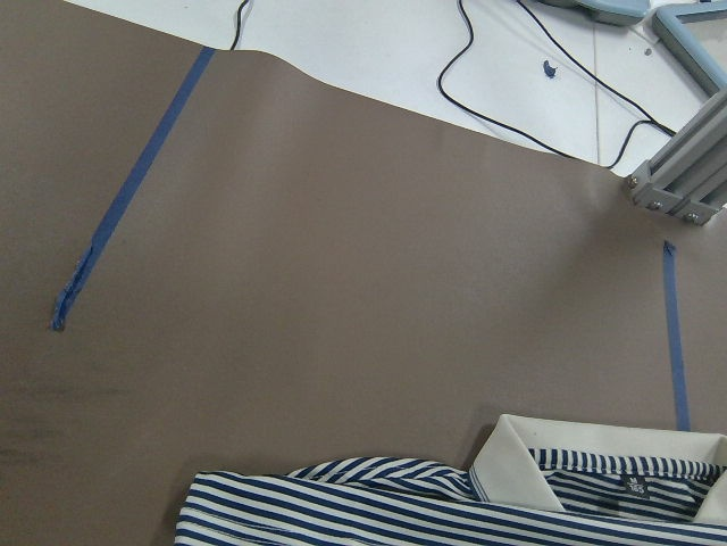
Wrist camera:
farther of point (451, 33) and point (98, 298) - point (451, 33)
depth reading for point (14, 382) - 281 millimeters
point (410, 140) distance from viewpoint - 426 millimeters
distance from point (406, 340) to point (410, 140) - 173 millimeters
